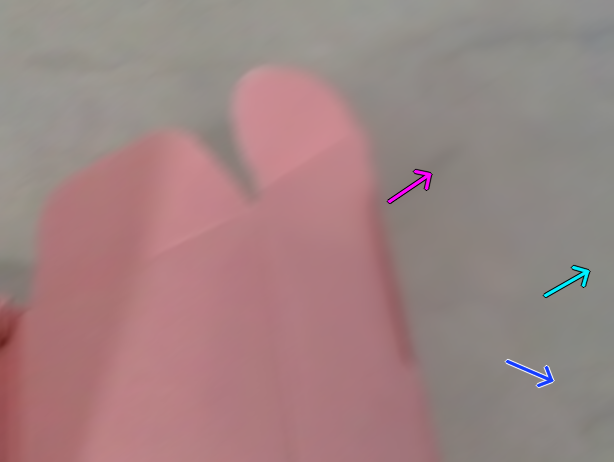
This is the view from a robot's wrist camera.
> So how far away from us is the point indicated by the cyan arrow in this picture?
~34.1 centimeters
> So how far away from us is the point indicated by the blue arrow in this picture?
~31.8 centimeters
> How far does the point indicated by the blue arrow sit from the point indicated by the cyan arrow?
~5.0 centimeters
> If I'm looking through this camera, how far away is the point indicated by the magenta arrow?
~36.0 centimeters
